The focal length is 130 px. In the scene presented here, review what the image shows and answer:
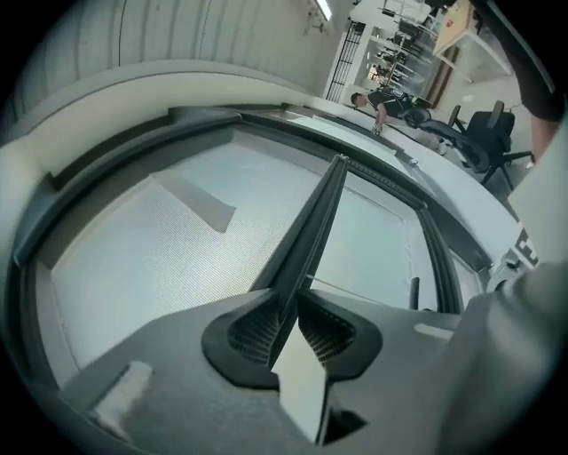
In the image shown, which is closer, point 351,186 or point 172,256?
point 172,256

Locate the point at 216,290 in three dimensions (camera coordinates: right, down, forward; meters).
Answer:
(-0.090, 0.089, 0.152)

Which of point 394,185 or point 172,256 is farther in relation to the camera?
point 394,185

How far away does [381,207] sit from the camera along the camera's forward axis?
36.1 centimetres

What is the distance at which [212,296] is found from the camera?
146 millimetres

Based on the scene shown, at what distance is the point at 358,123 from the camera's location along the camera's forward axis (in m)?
2.008

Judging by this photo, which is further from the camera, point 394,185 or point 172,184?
point 394,185

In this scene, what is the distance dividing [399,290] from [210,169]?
0.514 metres

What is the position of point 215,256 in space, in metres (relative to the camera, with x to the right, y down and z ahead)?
(-0.104, 0.051, 0.181)

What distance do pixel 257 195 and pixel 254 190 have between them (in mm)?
17

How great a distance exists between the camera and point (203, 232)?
201 millimetres

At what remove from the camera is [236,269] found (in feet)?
0.577

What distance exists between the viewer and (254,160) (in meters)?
0.388

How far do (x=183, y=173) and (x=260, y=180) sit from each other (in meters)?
0.207

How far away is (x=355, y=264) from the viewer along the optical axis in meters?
0.217

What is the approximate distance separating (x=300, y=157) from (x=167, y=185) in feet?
1.287

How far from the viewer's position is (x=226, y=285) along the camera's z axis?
15.9 centimetres

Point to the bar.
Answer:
(319, 214)
